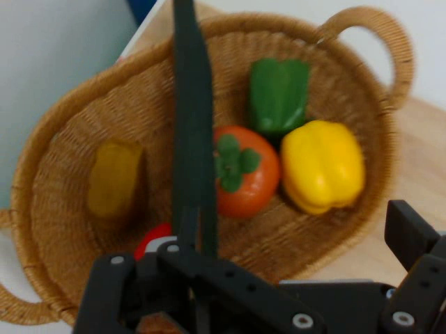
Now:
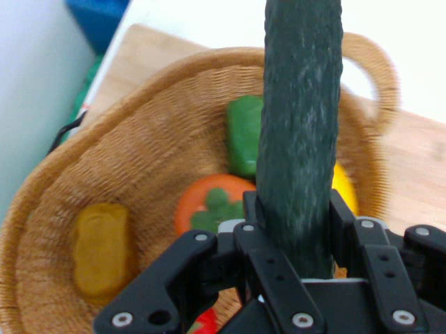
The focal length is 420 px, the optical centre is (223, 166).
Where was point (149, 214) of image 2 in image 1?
[163, 160]
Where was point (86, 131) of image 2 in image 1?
[115, 68]
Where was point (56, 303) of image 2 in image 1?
[66, 225]
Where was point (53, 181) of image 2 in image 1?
[80, 110]
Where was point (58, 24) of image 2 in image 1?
out of view
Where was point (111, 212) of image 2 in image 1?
[128, 147]
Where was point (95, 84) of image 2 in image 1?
[134, 39]
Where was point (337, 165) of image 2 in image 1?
[349, 135]
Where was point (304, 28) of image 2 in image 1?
out of view
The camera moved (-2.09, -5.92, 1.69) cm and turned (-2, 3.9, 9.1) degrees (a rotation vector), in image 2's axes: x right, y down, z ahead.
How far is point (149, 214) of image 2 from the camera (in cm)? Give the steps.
In image 1: (163, 160)
Lens distortion: small
With the camera's turn undone = (163, 160) rotated by (2, -3.9, -9.1) degrees = (132, 157)
Disparity in y = 157 − 214 = -57 px
Pixels from centre = 157 − 166 = -9 px
Depth = (focal length × move down − pixels from centre × move ahead) / disparity = (420 × (-5.92) − (-9) × 1.69) / (-57) = (-2486.4 − (-15.21)) / (-57) = -2471.19 / (-57) = 43.4 cm
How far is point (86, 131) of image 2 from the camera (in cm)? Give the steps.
In image 1: (115, 68)
Lens distortion: small
With the camera's turn undone = (115, 68) rotated by (2, -3.9, -9.1) degrees = (67, 71)
Disparity in y = 71 − 131 = -60 px
Pixels from centre = 71 − 166 = -95 px
Depth = (focal length × move down − pixels from centre × move ahead) / disparity = (420 × (-5.92) − (-95) × 1.69) / (-60) = (-2486.4 − (-160.55)) / (-60) = -2325.85 / (-60) = 38.8 cm
